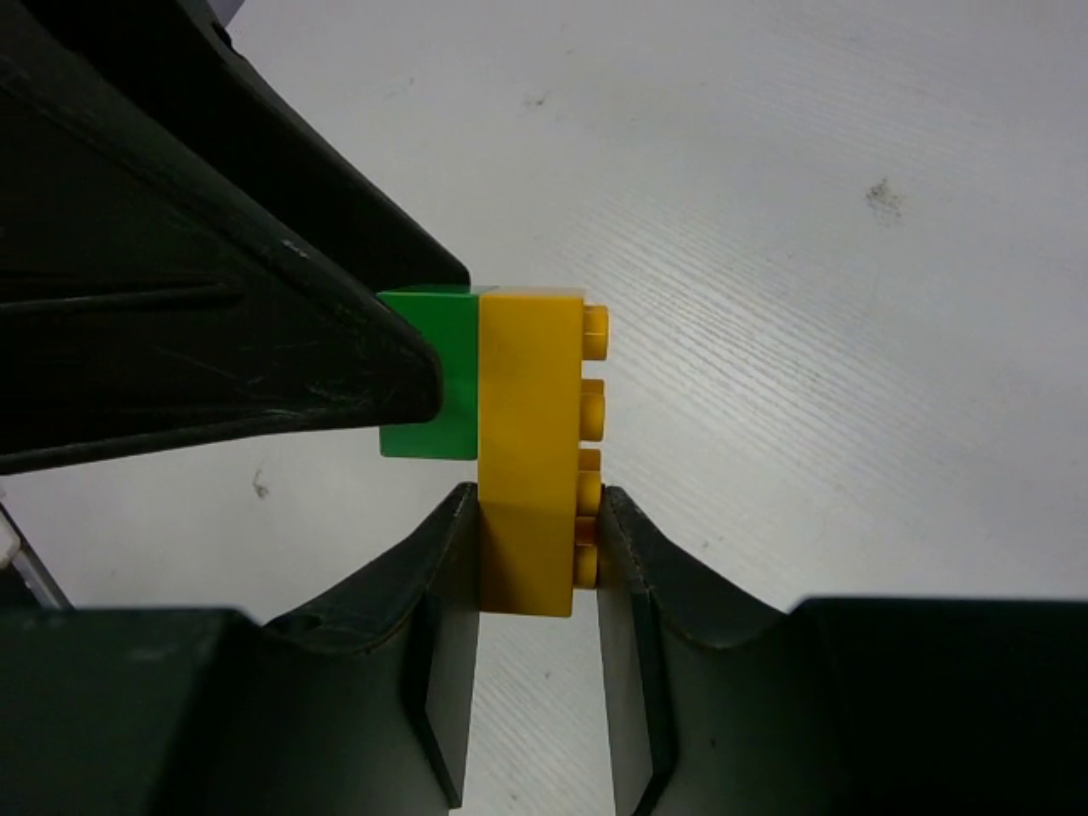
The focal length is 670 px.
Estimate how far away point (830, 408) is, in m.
0.29
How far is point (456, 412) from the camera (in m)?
0.13
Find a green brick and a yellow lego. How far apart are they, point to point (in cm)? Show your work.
Green brick: pixel (444, 313), depth ≈ 12.3 cm
Yellow lego: pixel (538, 480), depth ≈ 12.6 cm
Gap across the image ≈ 3.5 cm
Depth gap = 12.6 − 12.3 = 0.3 cm
Straight-line distance = √(gap across the image² + depth gap²) = √(3.5² + 0.3²) = 3.5 cm
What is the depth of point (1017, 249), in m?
0.28
